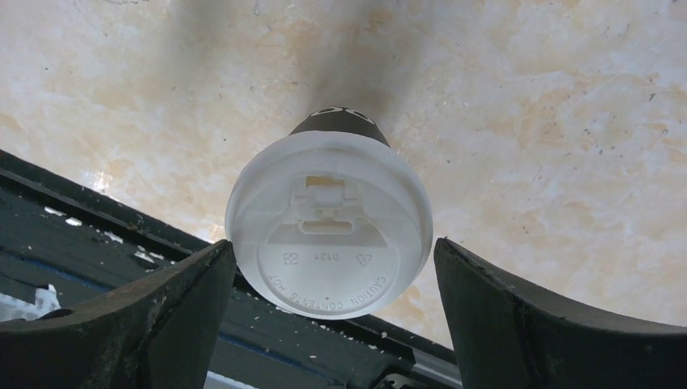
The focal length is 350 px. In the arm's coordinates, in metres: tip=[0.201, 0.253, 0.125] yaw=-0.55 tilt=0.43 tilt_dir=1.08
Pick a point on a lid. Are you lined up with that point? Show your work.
Lid: pixel (330, 212)
Going straight down, the gripper lands at: (334, 245)
Offset right in the picture ≈ -0.001 m
Offset up in the picture ≈ 0.019 m
Picture right, in the arm's axes = (cos(yaw), sin(yaw)) = (cos(-0.55), sin(-0.55)) = (0.853, -0.523)
Picture up, in the arm's axes = (-sin(yaw), cos(yaw)) = (0.523, 0.853)
Move = offset right · picture right + offset up · picture up = -0.001 · (0.853, -0.523) + 0.019 · (0.523, 0.853) = (0.009, 0.017) m
Target = tip + move = (0.201, 0.253) + (0.009, 0.017) = (0.210, 0.270) m
Length of the move = √(0.009² + 0.017²) = 0.019 m
Lined up (within 0.02 m)? 0.019 < 0.02, so yes
